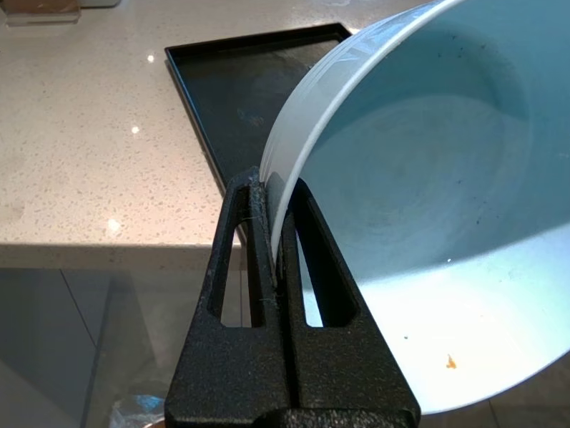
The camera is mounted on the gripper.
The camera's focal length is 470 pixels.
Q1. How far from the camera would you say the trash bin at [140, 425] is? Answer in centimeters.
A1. Estimated at 78.4 centimeters.

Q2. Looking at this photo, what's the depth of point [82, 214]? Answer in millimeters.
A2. It's roughly 406 millimeters from the lens.

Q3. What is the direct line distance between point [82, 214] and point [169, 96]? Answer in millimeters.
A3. It's about 196 millimeters.

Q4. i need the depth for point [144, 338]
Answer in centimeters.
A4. Depth: 118.5 centimeters.

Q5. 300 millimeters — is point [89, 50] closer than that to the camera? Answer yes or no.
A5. No

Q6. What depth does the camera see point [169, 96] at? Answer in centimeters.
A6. Close to 53.4 centimeters.

